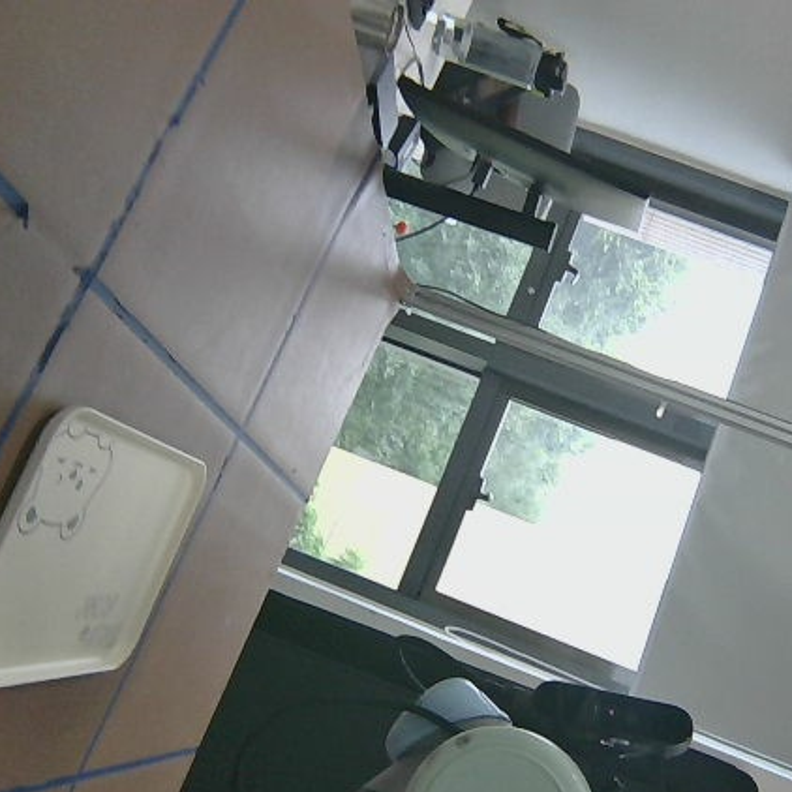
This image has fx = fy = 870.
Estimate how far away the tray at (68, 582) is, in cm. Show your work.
Physical size ≈ 22.7 cm
Edge pixels: (21, 682), (137, 432)
Size in the image = √((137 − 21)² + (682 − 432)²) = 276 px
Depth = focal length × physical size ÷ size in the image = 870 × 22.7 ÷ 276 = 71.6 cm
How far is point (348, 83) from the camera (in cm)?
95.1
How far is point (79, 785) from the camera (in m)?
0.936
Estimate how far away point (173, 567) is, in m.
0.972
